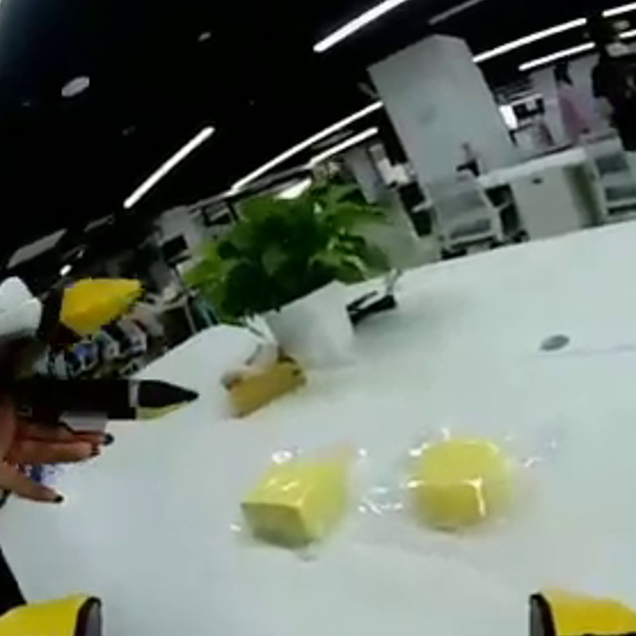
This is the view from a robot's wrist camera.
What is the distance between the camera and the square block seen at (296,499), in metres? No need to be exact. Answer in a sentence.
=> The square block seen at (296,499) is at a depth of 0.42 metres.
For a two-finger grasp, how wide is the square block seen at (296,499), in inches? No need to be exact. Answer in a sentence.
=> For the square block seen at (296,499), the width is 4 inches.
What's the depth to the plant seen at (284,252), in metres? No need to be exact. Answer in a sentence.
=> The plant seen at (284,252) is at a depth of 0.77 metres.
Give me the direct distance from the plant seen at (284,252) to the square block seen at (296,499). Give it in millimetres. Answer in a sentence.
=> As the crow flies, the plant seen at (284,252) to the square block seen at (296,499) is 477 millimetres.
